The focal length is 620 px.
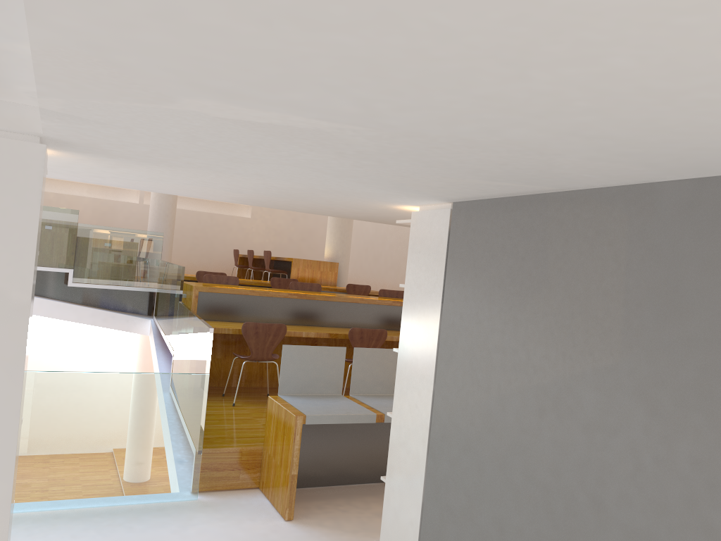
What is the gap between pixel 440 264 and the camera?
2865 mm

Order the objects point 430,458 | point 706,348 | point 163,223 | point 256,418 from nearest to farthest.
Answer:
point 706,348 < point 430,458 < point 256,418 < point 163,223

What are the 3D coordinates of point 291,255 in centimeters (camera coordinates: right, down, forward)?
(-146, -32, 1330)

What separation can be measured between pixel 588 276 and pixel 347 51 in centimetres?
136

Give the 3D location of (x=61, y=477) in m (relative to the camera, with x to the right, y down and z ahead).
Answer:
(-1.65, 1.14, 3.44)

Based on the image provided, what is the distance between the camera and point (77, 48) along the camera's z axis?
3.70 ft

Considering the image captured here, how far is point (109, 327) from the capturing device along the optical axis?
8.28 m

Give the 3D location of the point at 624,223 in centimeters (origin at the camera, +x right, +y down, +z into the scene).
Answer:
(82, -15, 195)

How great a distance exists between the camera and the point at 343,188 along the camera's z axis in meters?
2.71

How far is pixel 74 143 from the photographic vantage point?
7.21 feet

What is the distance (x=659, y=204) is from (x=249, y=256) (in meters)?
9.38

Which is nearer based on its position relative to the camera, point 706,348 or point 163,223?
point 706,348

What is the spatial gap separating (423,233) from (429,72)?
1971 millimetres

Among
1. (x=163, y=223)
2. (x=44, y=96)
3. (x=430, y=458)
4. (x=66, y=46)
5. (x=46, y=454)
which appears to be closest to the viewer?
(x=66, y=46)

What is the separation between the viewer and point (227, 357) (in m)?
5.83

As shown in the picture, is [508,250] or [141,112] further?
[508,250]

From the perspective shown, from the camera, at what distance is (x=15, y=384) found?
6.89ft

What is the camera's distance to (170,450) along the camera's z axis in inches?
145

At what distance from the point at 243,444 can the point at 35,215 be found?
2.40 m

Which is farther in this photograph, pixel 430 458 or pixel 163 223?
pixel 163 223

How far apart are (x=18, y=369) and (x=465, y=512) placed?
5.77 feet

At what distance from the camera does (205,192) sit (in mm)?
3472

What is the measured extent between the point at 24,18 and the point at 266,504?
3.22 m
